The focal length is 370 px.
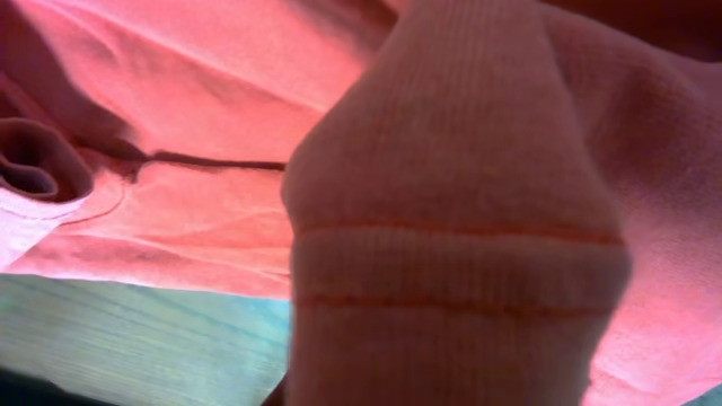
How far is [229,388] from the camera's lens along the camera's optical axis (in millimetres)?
243

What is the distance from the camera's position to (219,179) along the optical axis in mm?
132

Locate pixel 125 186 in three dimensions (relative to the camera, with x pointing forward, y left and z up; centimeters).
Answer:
(13.9, 8.8, 0.6)

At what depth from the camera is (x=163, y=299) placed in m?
0.209

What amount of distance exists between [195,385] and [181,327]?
0.056 m

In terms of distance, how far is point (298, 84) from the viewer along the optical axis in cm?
10.9

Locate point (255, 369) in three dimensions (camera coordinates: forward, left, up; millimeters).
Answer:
(229, 64, -106)

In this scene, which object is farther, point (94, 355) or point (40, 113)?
point (94, 355)

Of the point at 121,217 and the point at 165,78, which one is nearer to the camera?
the point at 165,78

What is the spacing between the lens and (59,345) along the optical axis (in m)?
0.247

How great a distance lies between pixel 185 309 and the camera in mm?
211

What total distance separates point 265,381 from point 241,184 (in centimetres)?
16.1

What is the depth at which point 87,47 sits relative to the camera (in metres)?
0.117

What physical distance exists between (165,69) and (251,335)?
6.11 inches

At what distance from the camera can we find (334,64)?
10.4 cm

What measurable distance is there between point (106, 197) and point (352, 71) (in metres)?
0.111

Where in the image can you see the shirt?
(451, 259)
